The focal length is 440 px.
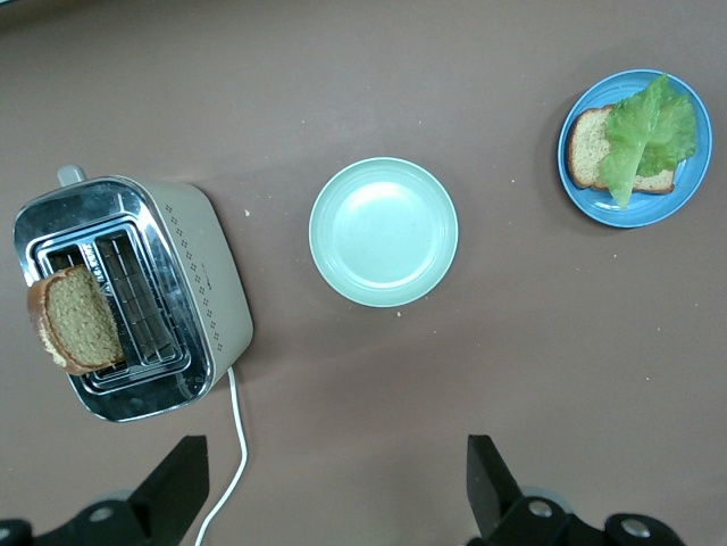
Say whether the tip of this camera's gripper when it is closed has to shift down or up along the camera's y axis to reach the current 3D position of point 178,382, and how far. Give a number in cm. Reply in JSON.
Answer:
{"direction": "down", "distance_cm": 4.8}

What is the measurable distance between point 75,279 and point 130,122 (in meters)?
0.26

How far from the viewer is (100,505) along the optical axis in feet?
0.35

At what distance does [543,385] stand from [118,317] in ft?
1.84

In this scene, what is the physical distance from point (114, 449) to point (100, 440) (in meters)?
0.03

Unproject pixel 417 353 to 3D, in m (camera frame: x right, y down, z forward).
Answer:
(0.072, 0.109, 0.637)

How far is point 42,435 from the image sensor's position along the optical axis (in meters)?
0.67

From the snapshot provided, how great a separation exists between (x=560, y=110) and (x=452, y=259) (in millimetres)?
243

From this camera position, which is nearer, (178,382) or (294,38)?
(178,382)

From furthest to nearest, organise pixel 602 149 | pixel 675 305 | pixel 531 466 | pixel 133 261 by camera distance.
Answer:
1. pixel 531 466
2. pixel 675 305
3. pixel 602 149
4. pixel 133 261

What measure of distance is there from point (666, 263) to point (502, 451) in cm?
35.7

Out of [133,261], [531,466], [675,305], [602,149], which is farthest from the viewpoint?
[531,466]

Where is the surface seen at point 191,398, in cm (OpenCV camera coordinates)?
(-18.7, 12.8, 46.6)

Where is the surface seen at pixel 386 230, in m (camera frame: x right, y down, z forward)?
(0.027, -0.065, 0.602)

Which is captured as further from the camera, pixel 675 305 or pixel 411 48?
pixel 675 305

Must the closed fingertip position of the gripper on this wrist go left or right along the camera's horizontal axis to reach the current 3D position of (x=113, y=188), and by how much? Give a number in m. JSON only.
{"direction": "left", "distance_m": 0.236}

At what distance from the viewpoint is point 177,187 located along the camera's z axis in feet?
1.73

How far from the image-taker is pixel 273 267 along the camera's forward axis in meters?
0.62

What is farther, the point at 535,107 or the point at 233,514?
the point at 233,514

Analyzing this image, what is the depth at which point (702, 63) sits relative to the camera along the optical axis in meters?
0.57

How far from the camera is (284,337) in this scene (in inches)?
25.02

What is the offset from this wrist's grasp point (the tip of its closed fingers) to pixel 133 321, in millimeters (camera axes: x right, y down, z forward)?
(-232, -17, 289)

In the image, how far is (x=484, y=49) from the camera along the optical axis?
0.57 metres

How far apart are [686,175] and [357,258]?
1.475ft

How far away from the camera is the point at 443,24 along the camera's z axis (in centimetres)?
56.5

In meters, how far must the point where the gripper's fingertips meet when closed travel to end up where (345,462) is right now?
0.55

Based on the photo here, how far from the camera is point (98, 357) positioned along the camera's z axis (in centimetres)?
43.9
